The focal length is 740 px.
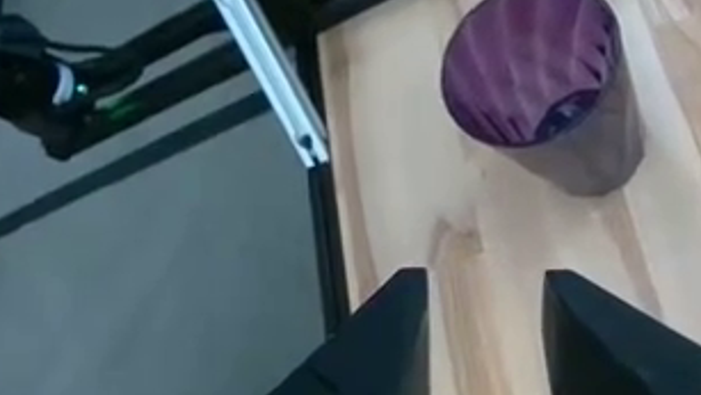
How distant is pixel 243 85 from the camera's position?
0.613 m

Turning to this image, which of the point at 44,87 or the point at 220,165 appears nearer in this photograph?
the point at 44,87

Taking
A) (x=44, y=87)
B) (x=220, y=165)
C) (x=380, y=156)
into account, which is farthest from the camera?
(x=220, y=165)

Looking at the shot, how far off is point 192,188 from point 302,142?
4.554 ft

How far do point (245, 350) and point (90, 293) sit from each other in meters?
0.550

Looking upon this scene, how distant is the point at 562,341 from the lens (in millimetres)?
95

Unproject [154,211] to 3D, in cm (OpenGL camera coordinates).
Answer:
(-48.6, -3.3, -193.2)

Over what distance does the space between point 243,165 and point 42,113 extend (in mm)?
1162

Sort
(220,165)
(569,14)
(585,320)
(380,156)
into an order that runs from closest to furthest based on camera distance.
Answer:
(585,320) → (569,14) → (380,156) → (220,165)

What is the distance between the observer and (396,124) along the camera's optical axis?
51.5 cm

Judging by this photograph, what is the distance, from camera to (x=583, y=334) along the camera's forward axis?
0.087 meters

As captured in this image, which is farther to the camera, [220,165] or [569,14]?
[220,165]

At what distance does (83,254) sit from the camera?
2.019 m

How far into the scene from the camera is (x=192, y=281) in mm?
1774

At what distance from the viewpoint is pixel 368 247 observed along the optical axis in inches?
19.49

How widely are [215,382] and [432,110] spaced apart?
1.266m

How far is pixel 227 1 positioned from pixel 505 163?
0.220 metres

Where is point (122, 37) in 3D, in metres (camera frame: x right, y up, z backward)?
(-0.661, 0.469, -2.247)

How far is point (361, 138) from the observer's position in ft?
1.730

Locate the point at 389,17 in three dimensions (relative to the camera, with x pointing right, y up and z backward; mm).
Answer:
(30, 134, -551)

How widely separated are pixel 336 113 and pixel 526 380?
0.241 metres

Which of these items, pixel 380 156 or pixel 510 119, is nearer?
pixel 510 119

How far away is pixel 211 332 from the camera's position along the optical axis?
1.690 meters
